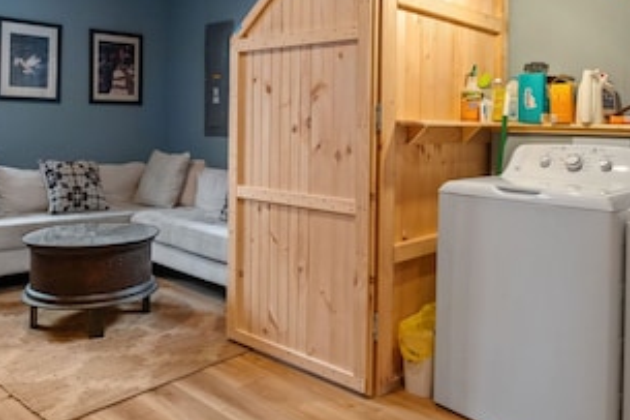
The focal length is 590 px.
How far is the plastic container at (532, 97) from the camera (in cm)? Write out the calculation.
Edge pixels: (532, 72), (532, 123)
Actual size ≈ 24.9 cm
Size in pixels = 123 - 72 = 51 px
Distance = focal length × actual size / size in pixels = 590 × 24.9 / 51 = 288.1 cm
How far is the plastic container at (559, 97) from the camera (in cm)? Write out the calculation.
Edge pixels: (561, 77), (561, 124)
Actual size ≈ 22.1 cm
Size in pixels = 124 - 77 = 47 px
Distance = focal length × actual size / size in pixels = 590 × 22.1 / 47 = 277.4 cm
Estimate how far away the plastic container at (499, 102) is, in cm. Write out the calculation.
Edge pixels: (498, 77), (497, 121)
Actual size ≈ 21.8 cm
Size in pixels = √((498 - 497)² + (121 - 77)²) = 44 px
Distance = focal length × actual size / size in pixels = 590 × 21.8 / 44 = 292.3 cm
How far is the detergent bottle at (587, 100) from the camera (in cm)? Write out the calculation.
Edge pixels: (589, 69), (589, 125)
Actual size ≈ 25.0 cm
Size in pixels = 125 - 69 = 56 px
Distance = focal length × actual size / size in pixels = 590 × 25.0 / 56 = 263.4 cm
